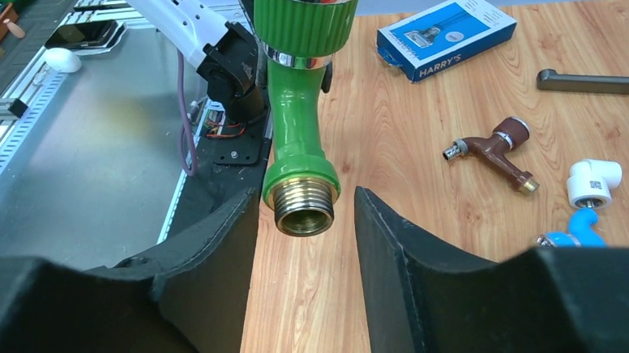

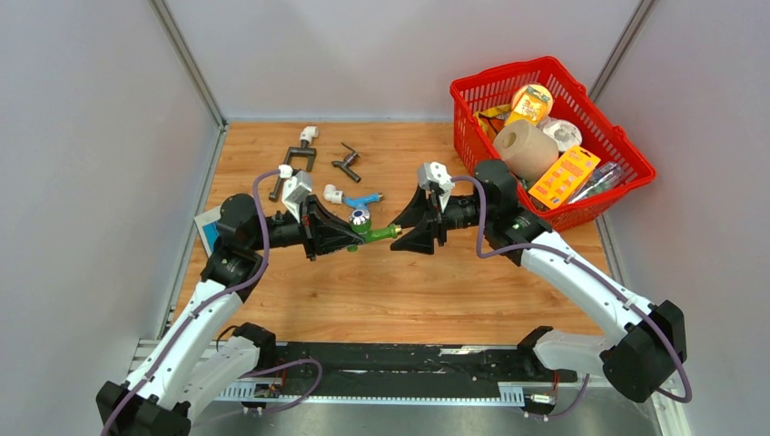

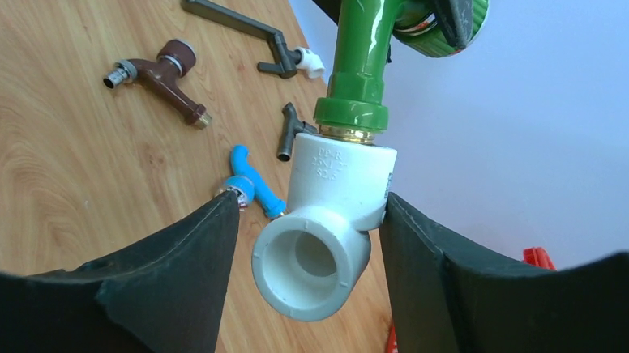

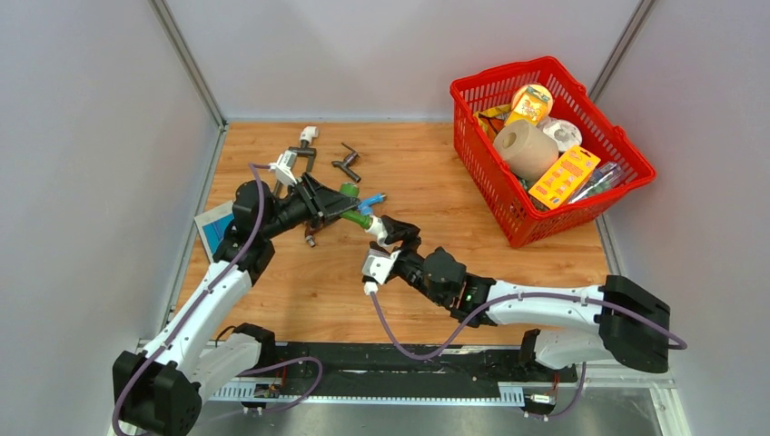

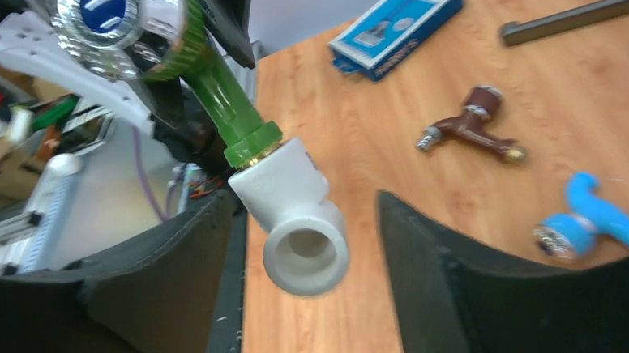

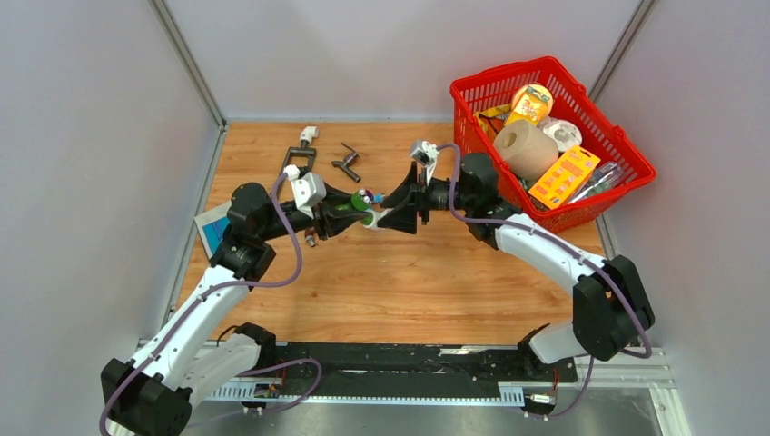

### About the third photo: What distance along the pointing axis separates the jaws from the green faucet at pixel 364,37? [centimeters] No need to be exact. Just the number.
2

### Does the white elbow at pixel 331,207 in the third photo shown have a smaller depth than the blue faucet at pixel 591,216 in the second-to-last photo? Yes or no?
yes

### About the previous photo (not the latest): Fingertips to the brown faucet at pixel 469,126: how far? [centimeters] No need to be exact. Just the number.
32

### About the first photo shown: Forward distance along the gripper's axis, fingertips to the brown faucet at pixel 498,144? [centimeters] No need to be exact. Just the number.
21

